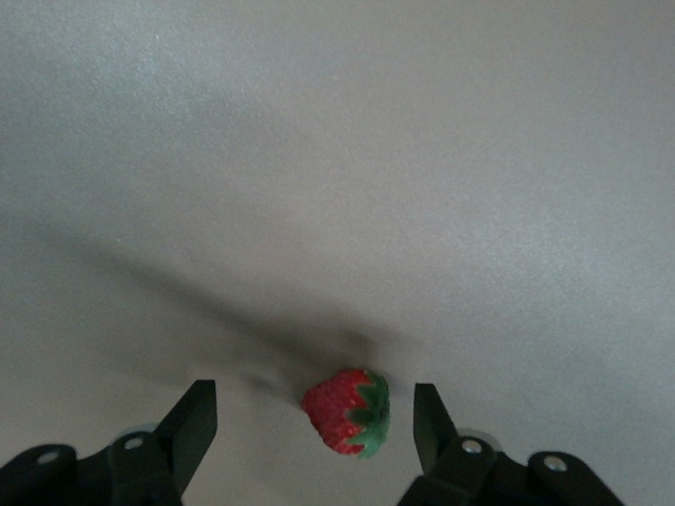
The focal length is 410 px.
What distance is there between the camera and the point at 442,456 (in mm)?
106

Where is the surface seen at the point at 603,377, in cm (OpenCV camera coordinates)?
(11.3, 5.2, 17.5)

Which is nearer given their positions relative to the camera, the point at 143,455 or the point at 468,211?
the point at 143,455

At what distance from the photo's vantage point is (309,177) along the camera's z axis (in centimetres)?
15.8

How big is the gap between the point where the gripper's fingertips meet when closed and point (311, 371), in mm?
16

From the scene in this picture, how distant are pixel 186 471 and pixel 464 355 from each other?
11.3cm

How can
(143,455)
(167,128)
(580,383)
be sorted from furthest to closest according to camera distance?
(580,383) → (167,128) → (143,455)

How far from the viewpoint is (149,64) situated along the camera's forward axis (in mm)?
150

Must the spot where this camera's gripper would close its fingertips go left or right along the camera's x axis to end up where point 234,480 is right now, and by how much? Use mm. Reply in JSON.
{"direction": "left", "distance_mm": 36}

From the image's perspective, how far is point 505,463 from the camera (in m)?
0.110

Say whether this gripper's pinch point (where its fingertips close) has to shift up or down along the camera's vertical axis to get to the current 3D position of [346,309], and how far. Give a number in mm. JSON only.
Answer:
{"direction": "up", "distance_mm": 41}

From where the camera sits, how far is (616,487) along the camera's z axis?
18.4cm

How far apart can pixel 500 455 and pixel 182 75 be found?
165mm

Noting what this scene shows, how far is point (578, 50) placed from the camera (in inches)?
6.03

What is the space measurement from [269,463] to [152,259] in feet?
0.327

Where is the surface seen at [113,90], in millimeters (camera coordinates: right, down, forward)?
(-85, -63, 151)

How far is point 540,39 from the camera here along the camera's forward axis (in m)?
0.152

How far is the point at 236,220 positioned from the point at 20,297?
9.3 centimetres

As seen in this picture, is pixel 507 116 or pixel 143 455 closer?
pixel 143 455

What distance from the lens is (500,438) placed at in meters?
0.178

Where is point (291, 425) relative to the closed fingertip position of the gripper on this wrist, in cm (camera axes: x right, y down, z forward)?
(-1.1, 0.9, 1.0)

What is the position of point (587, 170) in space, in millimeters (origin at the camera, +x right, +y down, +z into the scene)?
(98, -35, 160)

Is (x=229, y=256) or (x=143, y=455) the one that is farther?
(x=229, y=256)

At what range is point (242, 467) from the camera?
17.6cm

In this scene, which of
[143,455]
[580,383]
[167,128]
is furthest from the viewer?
[580,383]

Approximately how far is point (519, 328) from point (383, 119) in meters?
0.102

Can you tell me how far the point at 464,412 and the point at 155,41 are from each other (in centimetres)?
19.2
